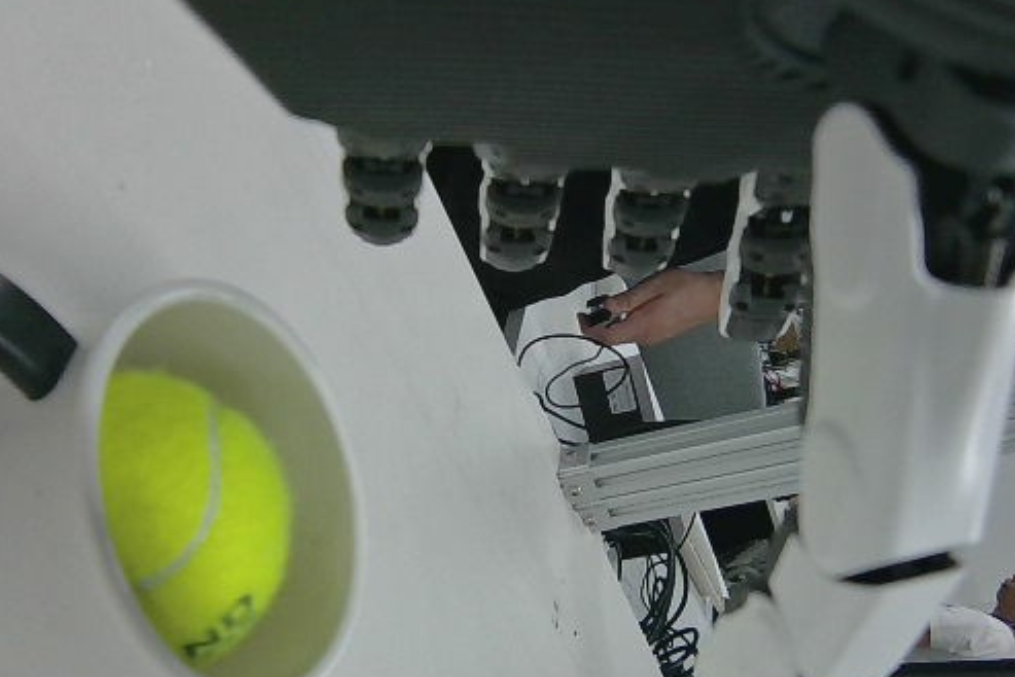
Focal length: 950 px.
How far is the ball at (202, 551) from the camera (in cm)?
20.9
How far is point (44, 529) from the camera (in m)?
0.160
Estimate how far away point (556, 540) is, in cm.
66.6
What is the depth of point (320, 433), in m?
0.258
